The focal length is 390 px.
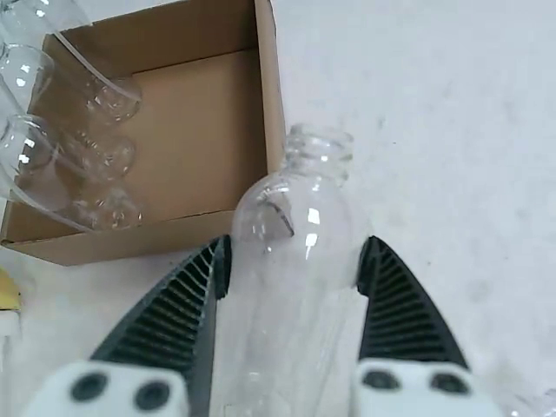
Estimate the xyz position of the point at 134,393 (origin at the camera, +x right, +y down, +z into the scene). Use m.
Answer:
(-0.028, 0.034, 0.071)

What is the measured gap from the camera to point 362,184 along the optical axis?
0.800ft

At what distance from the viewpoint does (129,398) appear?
70mm

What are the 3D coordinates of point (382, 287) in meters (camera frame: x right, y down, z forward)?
(0.027, 0.022, 0.108)

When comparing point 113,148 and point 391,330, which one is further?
point 113,148

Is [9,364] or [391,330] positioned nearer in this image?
[391,330]

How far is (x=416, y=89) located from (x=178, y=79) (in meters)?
0.182

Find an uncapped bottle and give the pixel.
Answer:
(301, 208)

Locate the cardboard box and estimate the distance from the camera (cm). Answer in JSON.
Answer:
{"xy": [208, 129], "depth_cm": 28.8}

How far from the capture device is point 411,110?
0.260 metres

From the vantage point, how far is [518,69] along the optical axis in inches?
10.06

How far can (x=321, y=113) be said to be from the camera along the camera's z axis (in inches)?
10.79

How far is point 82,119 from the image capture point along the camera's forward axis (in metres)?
0.281

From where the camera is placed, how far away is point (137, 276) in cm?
25.1

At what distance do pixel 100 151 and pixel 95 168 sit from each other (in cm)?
1.6

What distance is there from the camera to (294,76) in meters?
0.294

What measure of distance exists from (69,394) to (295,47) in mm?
288

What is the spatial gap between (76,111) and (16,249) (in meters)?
0.107

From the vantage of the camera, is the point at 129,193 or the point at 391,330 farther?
the point at 129,193
